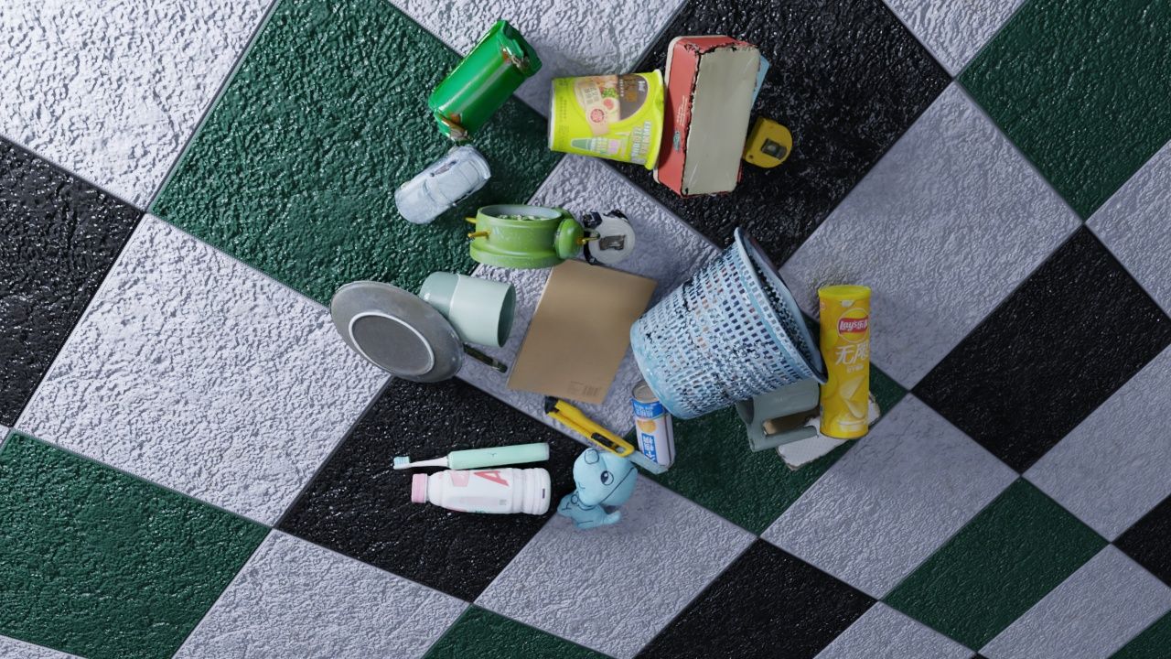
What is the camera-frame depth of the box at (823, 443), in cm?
129.7
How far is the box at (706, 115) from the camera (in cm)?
93.1
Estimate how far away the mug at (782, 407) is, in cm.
123.1
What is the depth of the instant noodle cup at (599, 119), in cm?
95.7
